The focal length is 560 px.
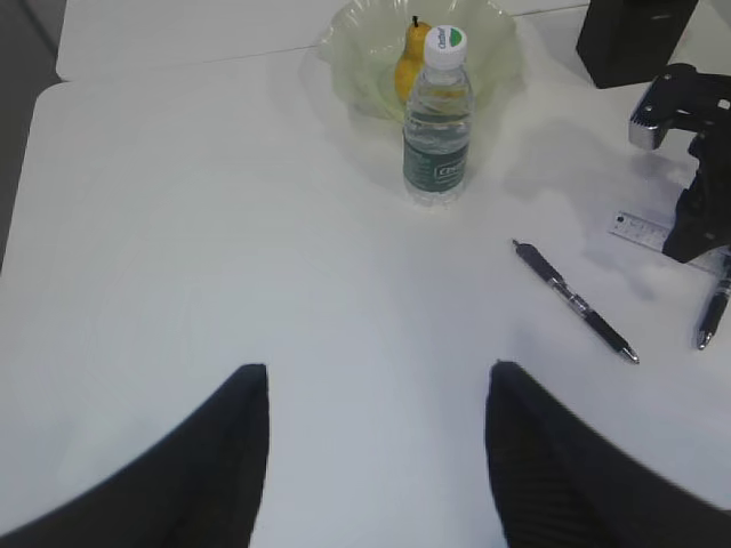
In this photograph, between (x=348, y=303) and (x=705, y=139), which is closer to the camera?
(x=705, y=139)

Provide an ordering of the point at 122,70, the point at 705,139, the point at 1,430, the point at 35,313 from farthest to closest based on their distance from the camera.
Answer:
1. the point at 122,70
2. the point at 35,313
3. the point at 1,430
4. the point at 705,139

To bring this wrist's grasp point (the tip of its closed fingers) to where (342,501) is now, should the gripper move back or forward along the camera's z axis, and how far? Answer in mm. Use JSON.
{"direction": "forward", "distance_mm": 303}

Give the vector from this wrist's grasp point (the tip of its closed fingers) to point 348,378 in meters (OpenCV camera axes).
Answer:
(-0.017, 0.072, 0.351)

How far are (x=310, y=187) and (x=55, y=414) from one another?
0.305 metres

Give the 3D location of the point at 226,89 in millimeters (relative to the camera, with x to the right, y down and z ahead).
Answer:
(-164, -195, 663)

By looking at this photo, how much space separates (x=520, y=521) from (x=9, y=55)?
1.408 metres

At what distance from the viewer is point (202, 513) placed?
0.257 feet

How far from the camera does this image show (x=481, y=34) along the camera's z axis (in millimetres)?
643

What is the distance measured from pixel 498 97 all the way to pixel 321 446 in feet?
1.375

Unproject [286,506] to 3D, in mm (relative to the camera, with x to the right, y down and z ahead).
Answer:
(-60, 188, 424)

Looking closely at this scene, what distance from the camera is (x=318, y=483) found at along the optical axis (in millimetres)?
431

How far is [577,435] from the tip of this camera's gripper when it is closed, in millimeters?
45

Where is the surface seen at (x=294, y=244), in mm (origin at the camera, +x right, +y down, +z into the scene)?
(-70, -10, 544)

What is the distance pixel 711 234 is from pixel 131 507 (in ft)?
1.485

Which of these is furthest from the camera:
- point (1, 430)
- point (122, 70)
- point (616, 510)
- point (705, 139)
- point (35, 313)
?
point (122, 70)

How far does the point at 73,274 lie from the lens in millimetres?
541

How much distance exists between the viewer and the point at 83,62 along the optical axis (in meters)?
0.703

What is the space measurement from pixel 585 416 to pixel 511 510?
1.255 feet

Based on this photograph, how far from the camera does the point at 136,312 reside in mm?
516

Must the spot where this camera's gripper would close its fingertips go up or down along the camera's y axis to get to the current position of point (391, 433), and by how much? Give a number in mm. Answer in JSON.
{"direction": "down", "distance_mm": 109}

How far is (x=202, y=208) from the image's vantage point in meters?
0.574

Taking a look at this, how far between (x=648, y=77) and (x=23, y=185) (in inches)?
27.01

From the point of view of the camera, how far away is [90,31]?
73.3 centimetres

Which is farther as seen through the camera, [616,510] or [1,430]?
[1,430]

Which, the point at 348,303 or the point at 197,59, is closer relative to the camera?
the point at 348,303

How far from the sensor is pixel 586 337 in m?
0.479
